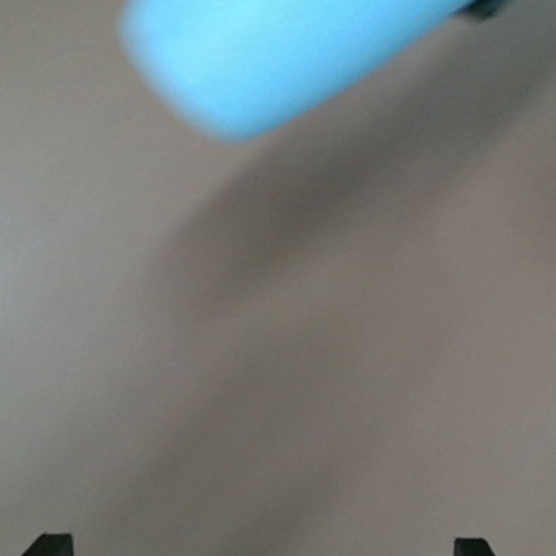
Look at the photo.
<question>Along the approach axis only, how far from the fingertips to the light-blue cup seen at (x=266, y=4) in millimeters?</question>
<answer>About 99 mm</answer>
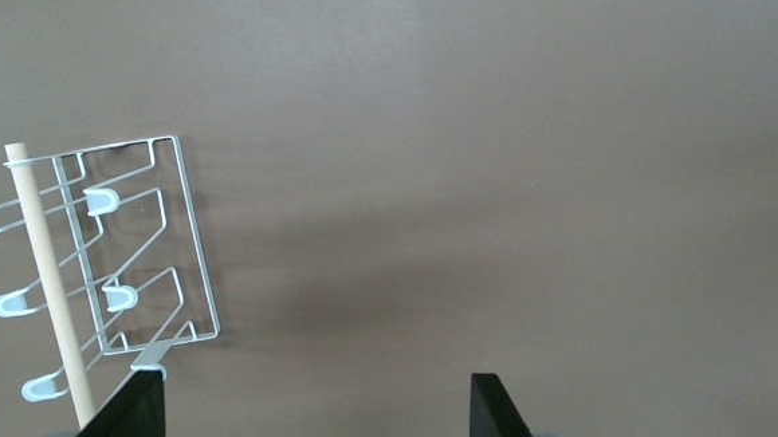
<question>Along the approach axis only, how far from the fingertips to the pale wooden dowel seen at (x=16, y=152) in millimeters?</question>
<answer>About 217 mm</answer>
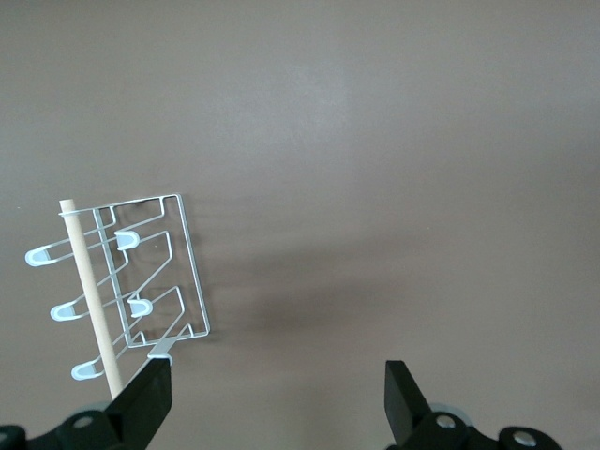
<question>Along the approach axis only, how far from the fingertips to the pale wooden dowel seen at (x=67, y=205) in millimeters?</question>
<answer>About 217 mm</answer>
